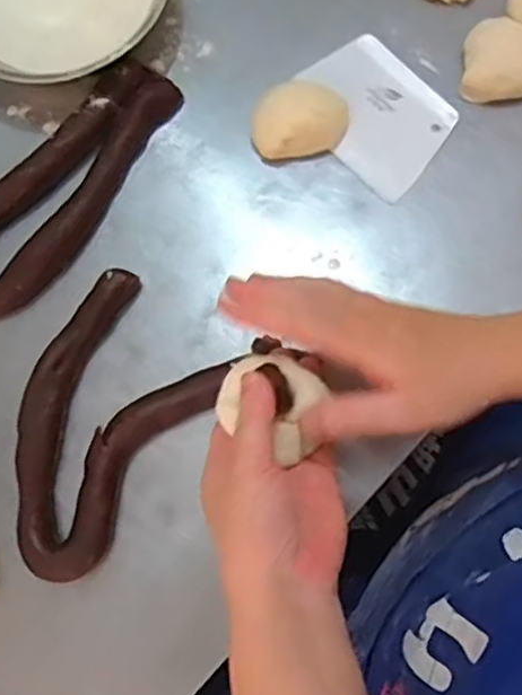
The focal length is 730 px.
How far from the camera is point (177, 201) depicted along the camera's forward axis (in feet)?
1.891

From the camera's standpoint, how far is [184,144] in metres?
0.582

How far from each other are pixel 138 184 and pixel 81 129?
5.9 cm

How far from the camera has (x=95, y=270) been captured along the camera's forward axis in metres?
0.569

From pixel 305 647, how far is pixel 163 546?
0.644 feet

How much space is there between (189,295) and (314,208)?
0.117m

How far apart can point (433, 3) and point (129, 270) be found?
329 millimetres

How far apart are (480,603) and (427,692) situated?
5.3cm

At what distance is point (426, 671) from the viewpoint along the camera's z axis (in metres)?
0.372

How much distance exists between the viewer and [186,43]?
0.609m

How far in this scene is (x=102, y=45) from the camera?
590 millimetres

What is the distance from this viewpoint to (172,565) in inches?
20.39

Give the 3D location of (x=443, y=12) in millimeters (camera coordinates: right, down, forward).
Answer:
(149, -273, 595)

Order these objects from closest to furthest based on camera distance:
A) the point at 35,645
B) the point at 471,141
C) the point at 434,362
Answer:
the point at 434,362 < the point at 35,645 < the point at 471,141

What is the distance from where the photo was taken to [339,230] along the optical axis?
0.558 meters

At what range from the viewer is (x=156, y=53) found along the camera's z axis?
23.98 inches

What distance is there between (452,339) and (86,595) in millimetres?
312

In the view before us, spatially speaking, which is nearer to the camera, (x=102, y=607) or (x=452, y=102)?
(x=102, y=607)

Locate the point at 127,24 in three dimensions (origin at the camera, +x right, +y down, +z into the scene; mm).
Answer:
(-106, -258, 590)

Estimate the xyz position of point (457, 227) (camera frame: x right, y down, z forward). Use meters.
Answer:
(0.149, -0.091, 0.553)

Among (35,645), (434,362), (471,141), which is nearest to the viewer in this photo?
(434,362)

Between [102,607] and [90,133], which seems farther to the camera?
[90,133]

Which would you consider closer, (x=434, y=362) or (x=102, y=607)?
(x=434, y=362)
